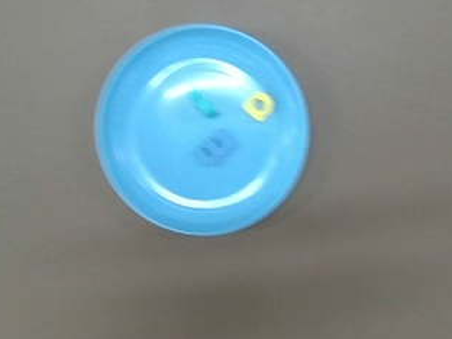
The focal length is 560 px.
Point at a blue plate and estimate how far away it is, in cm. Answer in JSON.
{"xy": [202, 122], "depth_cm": 54.0}
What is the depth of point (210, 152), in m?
0.541
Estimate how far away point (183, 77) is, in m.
0.537
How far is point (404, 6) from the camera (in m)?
0.534
